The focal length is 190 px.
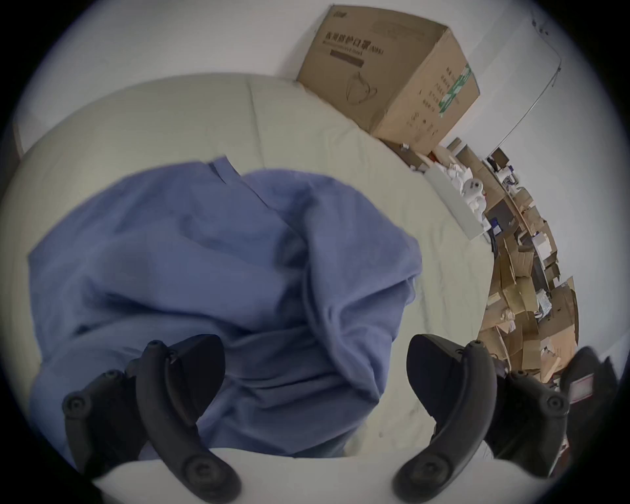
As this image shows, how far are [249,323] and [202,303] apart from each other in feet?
0.112

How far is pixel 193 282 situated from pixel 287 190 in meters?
0.132

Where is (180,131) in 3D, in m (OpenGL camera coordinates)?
(-0.227, 0.206, -0.216)

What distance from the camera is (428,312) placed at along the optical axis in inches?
9.01

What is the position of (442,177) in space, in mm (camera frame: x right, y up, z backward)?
(424, 253, -496)

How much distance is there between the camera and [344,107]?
55.2cm

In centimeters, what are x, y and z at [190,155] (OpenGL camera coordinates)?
(-17.5, 13.7, -20.0)

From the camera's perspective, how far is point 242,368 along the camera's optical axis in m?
0.104

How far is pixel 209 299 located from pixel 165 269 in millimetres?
40

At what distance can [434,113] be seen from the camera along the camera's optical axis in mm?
494

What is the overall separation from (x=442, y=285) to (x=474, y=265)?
0.793 feet

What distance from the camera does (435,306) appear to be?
24.1 cm

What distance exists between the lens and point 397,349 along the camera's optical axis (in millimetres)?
182

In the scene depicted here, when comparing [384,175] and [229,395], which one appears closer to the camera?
[229,395]

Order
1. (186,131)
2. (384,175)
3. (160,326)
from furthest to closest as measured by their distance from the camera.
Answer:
1. (384,175)
2. (186,131)
3. (160,326)

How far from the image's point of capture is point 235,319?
11.1cm

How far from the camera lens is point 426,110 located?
0.470m

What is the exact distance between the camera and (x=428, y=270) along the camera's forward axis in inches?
10.83

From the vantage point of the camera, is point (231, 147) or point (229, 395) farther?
point (231, 147)

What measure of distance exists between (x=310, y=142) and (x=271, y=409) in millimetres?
393

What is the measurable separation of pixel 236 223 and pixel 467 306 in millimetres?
419

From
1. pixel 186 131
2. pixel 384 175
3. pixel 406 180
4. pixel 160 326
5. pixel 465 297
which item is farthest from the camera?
pixel 406 180
